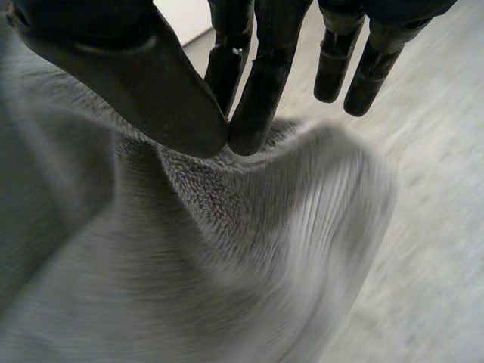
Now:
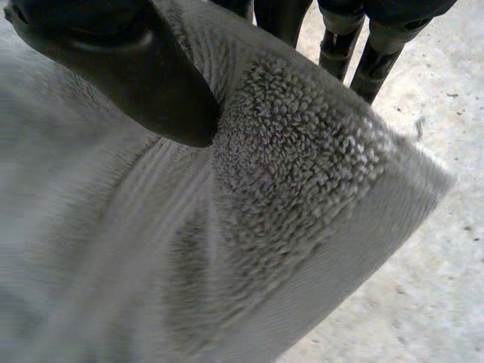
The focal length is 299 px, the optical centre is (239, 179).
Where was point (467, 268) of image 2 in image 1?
out of view
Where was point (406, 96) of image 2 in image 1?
[446, 145]
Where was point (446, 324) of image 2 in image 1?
out of view
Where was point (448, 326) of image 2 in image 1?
out of view
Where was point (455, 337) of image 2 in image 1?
out of view
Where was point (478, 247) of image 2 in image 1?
out of view
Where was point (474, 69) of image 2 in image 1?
out of view
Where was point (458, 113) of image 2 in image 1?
out of view
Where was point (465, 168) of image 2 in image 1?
out of view
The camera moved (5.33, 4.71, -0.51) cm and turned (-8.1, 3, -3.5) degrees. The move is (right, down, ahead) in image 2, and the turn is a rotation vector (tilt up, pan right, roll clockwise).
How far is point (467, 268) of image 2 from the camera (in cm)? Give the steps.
Match in image 1: out of view, so can't triangulate
Depth by eye ≈ 53.4 cm
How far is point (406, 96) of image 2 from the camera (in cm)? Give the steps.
Match in image 1: (446, 145)
Lens distortion: small
With the camera's turn undone = (446, 145) rotated by (8.1, -3, 3.5) degrees = (431, 115)
Disparity in x = 431 − 406 = 25 px
Pixels from centre = 431 − 239 = 192 px
Depth = (focal length × move right − pixels from centre × move ahead) / disparity = (299 × 5.33 − 192 × (-0.51)) / 25 = (1593.67 − (-97.92)) / 25 = 1691.59 / 25 = 67.7 cm
